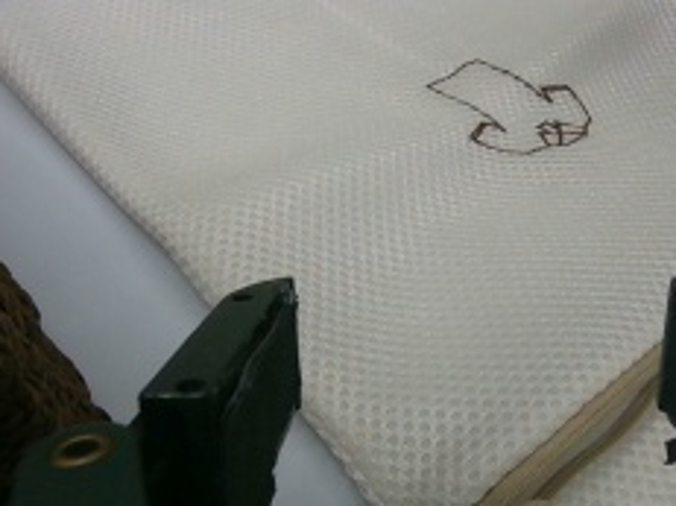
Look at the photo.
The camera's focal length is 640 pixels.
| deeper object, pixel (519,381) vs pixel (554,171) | Pixel (554,171) |
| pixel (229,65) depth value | 286 millimetres |
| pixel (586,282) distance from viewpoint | 200 millimetres |
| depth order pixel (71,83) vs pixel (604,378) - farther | Pixel (71,83) |
